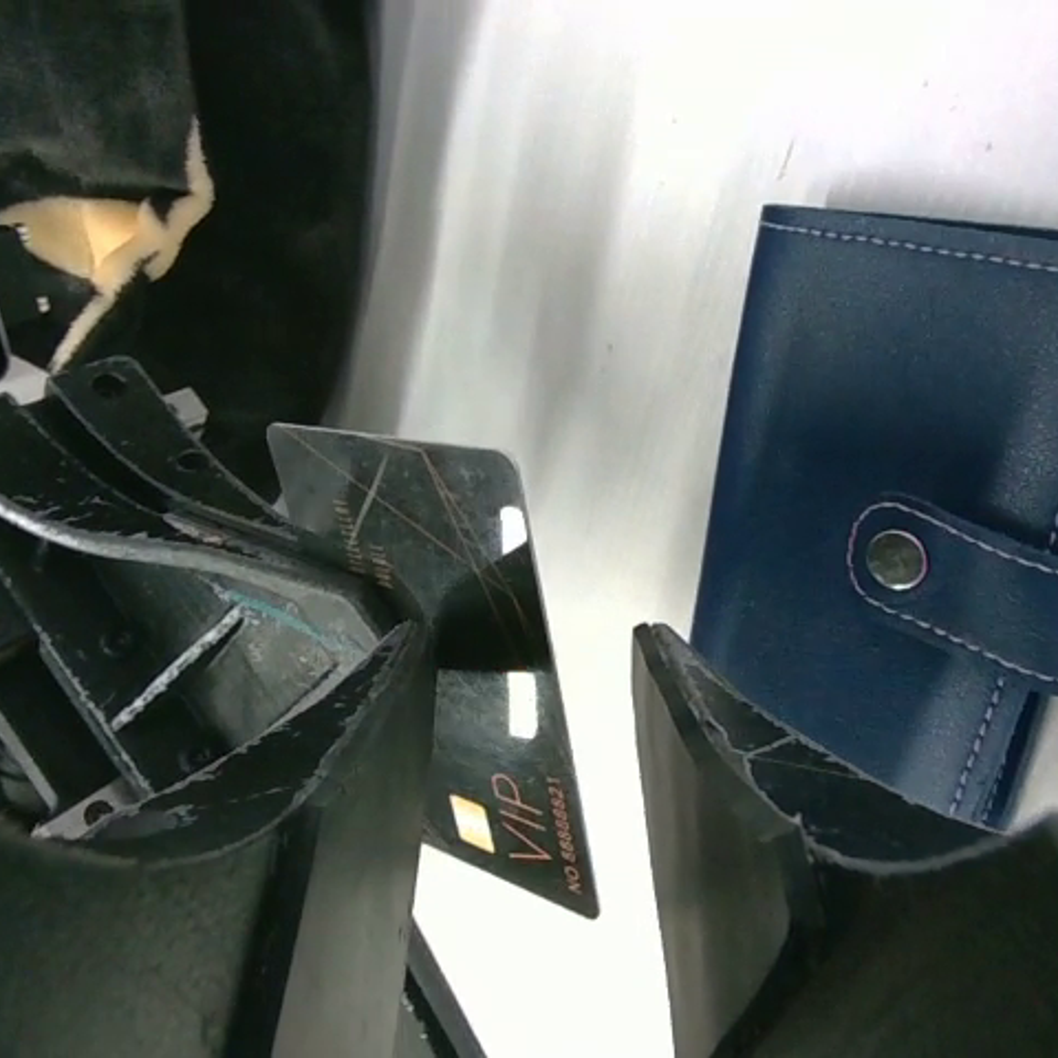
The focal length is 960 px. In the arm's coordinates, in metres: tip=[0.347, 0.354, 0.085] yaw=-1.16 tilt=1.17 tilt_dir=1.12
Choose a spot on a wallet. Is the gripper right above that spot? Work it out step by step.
Wallet: at (918, 574)
Where the gripper would land: (529, 639)
Error right in the image: about 0.034 m
Error up in the image: about 0.010 m
Image right, in the arm's axes = (cos(yaw), sin(yaw)) = (cos(-1.16), sin(-1.16)) = (0.399, -0.917)
Image up, in the arm's axes = (-sin(yaw), cos(yaw)) = (0.917, 0.399)
Move = error right * image right + error up * image up = 0.034 * (0.399, -0.917) + 0.010 * (0.917, 0.399) = (0.023, -0.027) m
Goal = tip + move = (0.347, 0.354) + (0.023, -0.027) = (0.370, 0.327) m
Length of the move = sqrt(0.023^2 + (-0.027)^2) = 0.035 m
Lined up (within 0.02 m)? 0.035 >= 0.02, so no
